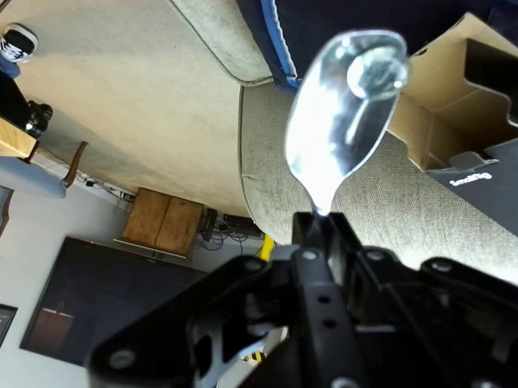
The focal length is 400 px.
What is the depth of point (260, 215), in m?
0.73
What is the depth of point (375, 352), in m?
0.09
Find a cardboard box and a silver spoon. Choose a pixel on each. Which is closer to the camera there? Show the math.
Cardboard box: pixel (511, 164), depth ≈ 27.2 cm
Silver spoon: pixel (357, 75), depth ≈ 14.3 cm
Depths: 14.3 < 27.2
Closer to the camera: silver spoon
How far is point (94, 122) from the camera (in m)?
2.30
